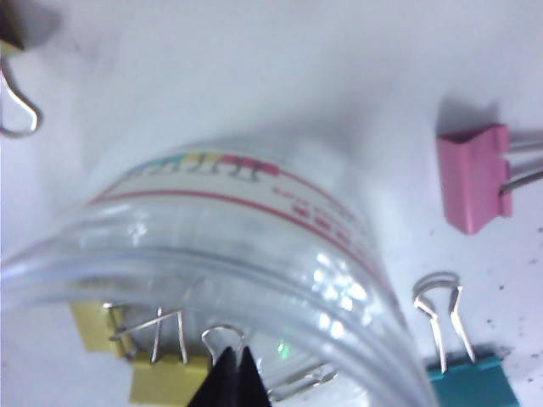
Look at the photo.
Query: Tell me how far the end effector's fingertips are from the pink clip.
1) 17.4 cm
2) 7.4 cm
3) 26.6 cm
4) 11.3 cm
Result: 2)
